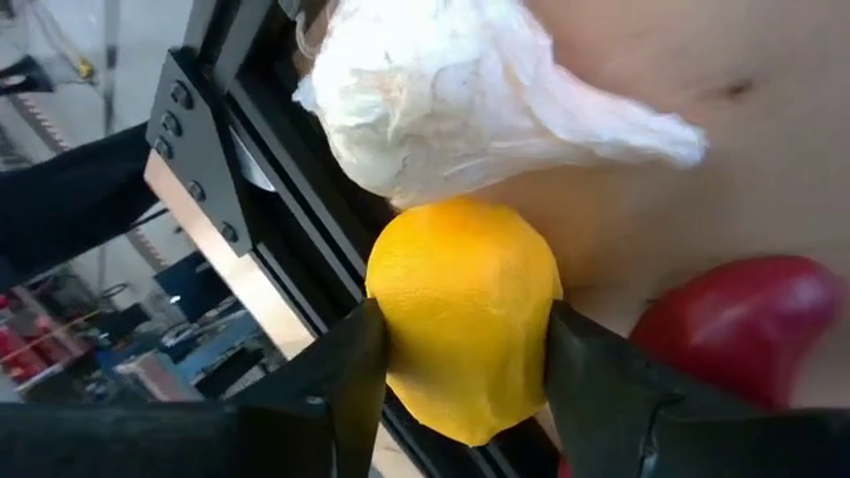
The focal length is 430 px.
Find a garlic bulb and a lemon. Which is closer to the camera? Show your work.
Garlic bulb: pixel (438, 92), depth ≈ 6.5 cm
Lemon: pixel (462, 319), depth ≈ 9.0 cm
Depths: 6.5 < 9.0
Answer: garlic bulb
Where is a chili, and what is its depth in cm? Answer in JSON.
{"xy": [737, 325], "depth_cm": 7.3}
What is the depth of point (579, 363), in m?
0.081
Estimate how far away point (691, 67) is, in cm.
7.5
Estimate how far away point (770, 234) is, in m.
0.082
